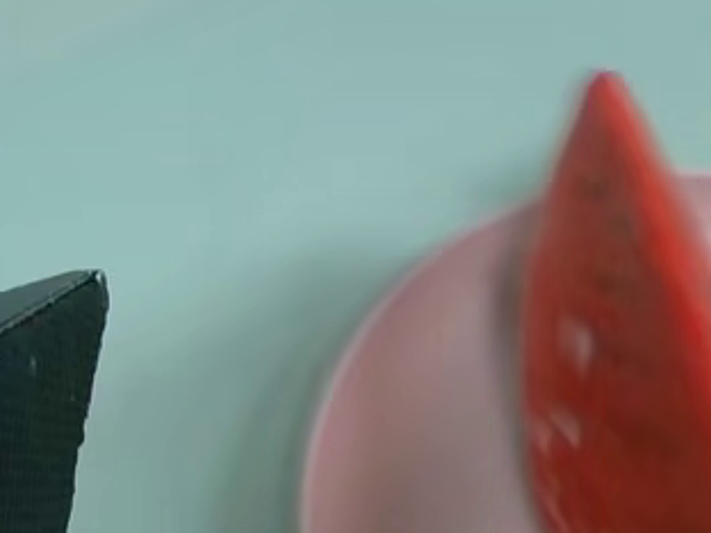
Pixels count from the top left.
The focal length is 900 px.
> Depth check: which is nearer the camera, the surface at (44, 342) or the surface at (258, 110)?
The surface at (44, 342)
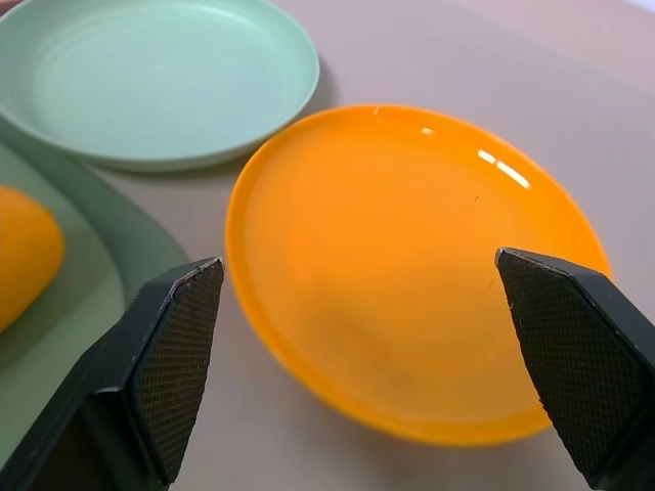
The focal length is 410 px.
> Depth check: which is nearer the camera, the surface at (52, 242) or the yellow plate at (408, 265)?
The surface at (52, 242)
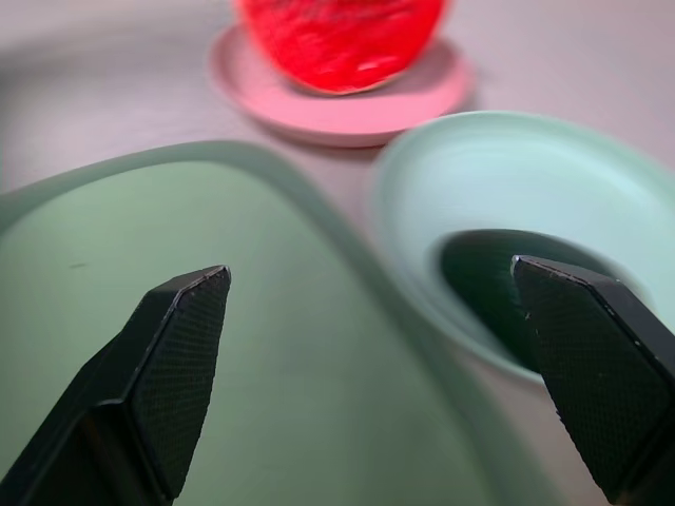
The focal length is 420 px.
> Depth check: which is nearer the camera, the surface at (375, 62) or the surface at (192, 446)?
The surface at (192, 446)
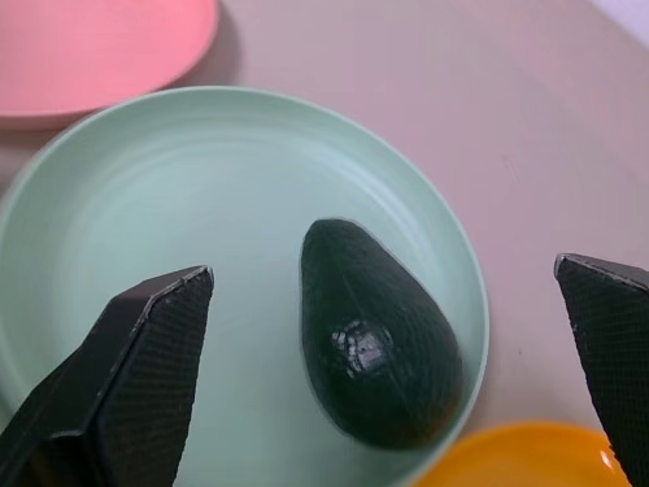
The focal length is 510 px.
> Depth check: which is nearer the camera, the surface at (465, 261) or the surface at (227, 483)?
The surface at (227, 483)
